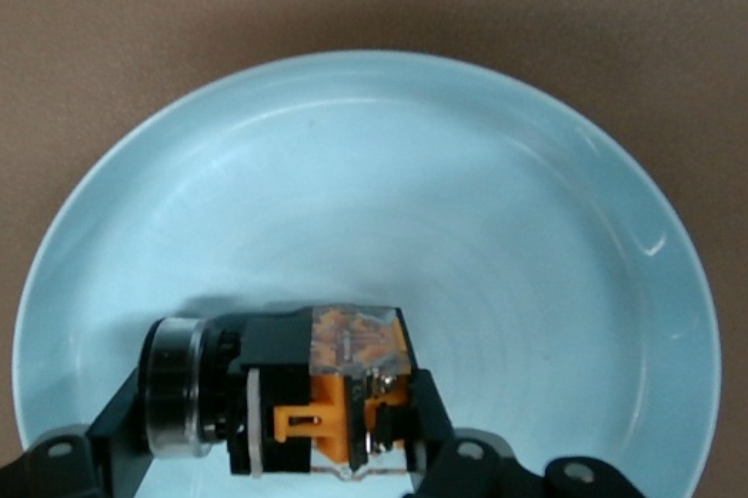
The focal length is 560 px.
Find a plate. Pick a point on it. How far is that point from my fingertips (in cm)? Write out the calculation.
Where the fingertips would meet: at (281, 410), depth ≈ 16.4 cm
Plate: at (423, 184), depth ≈ 14.6 cm
Forward = object depth - fingertip depth = 14.6 - 16.4 = -1.8 cm
Right of the fingertips ≈ 3.9 cm
Down from the fingertips ≈ -6.7 cm
Total distance = sqrt(forward^2 + right^2 + down^2) = sqrt((-1.8)^2 + 3.9^2 + (-6.7)^2) = 8.0 cm
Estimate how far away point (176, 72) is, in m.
0.147
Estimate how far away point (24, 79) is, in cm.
14.9
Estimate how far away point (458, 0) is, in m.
0.142
